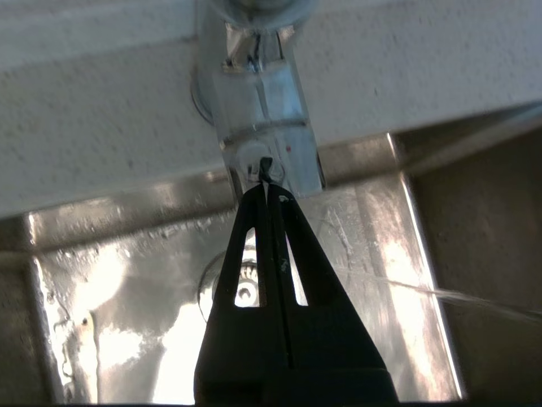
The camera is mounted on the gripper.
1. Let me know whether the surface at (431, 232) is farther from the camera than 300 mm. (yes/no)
yes
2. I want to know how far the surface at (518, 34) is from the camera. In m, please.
0.274 m
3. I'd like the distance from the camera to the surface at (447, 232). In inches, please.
16.8 in
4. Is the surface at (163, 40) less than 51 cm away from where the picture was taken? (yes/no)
yes
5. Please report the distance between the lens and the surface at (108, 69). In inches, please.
9.2 in
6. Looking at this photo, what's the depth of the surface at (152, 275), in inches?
17.6 in
